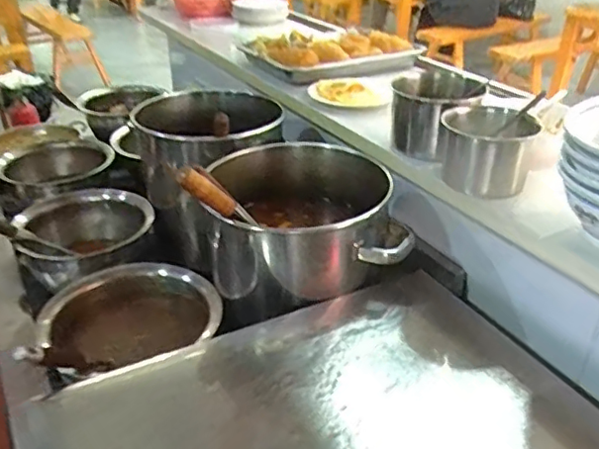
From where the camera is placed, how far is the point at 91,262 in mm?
1101

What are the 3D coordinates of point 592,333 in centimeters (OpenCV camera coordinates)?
(41.3, 15.4, 83.5)

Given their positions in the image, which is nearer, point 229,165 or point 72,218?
point 229,165

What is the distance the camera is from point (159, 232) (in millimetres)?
1143

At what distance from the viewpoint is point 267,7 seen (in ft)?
5.907

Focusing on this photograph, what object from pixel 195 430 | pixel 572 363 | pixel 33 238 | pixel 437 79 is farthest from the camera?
pixel 33 238

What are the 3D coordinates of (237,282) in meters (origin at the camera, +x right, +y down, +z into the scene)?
(-0.100, 0.093, 0.955)

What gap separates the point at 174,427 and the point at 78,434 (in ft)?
0.356

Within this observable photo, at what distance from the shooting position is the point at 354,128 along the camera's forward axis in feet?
3.552

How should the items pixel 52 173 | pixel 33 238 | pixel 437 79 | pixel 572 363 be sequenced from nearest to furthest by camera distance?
1. pixel 572 363
2. pixel 437 79
3. pixel 33 238
4. pixel 52 173

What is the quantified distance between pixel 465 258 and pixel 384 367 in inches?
14.06

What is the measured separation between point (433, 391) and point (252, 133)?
1.982 feet

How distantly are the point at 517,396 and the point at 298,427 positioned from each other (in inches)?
10.80

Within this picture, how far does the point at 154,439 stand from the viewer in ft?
2.193

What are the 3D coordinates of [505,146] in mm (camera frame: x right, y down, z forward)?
(288, -109, 828)

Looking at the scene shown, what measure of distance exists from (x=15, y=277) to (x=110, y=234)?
0.234m

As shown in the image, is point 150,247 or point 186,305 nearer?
point 186,305

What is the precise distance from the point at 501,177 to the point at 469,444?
1.238 ft

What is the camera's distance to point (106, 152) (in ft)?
4.864

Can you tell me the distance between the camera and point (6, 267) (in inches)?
50.82

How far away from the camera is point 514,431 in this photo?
681 mm

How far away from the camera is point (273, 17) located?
1.826m

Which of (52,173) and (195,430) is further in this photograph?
(52,173)
